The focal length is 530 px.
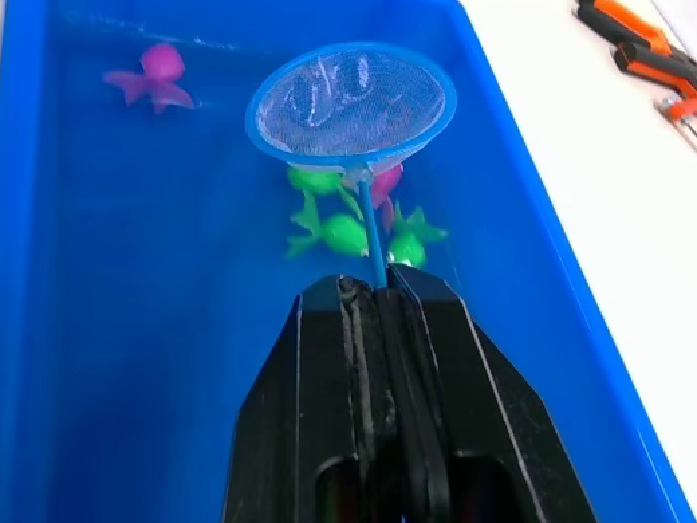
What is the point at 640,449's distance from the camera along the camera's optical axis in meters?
0.176

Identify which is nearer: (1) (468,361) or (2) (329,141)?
(1) (468,361)

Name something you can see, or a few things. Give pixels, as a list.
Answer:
- net (351, 105)

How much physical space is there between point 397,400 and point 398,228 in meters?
0.177

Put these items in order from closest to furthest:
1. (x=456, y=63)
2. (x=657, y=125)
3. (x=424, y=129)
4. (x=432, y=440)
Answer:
(x=432, y=440), (x=424, y=129), (x=456, y=63), (x=657, y=125)

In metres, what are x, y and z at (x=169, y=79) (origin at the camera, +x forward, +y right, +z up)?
(0.218, -0.076, 0.077)

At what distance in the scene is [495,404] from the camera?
0.061 metres

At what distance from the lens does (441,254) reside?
9.68 inches

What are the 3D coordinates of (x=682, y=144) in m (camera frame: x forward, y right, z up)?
(0.470, 0.301, 0.106)

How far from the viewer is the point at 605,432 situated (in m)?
0.186

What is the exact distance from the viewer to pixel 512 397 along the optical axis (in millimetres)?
63

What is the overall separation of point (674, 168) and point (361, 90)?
373mm

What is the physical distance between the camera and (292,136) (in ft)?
0.616

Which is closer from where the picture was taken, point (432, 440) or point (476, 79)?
point (432, 440)

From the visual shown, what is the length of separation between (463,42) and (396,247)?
104mm

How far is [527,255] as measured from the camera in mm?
215

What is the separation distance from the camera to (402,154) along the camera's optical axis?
6.97 inches

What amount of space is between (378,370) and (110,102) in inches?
7.62
